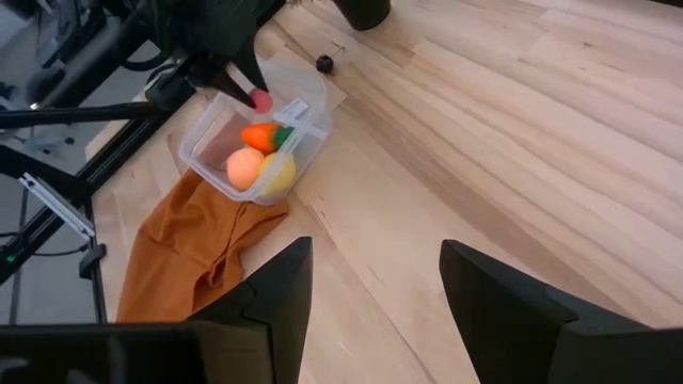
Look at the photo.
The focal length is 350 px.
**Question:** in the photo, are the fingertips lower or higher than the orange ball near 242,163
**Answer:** lower

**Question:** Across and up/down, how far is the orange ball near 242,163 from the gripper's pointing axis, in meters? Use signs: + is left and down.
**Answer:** (0.128, 0.058)

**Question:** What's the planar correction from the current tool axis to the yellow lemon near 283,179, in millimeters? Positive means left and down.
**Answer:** (75, 71)

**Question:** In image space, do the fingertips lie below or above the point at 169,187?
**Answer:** below

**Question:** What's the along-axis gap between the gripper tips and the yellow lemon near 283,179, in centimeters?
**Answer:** 29.2

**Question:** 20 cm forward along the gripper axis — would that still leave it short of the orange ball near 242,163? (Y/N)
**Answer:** Y

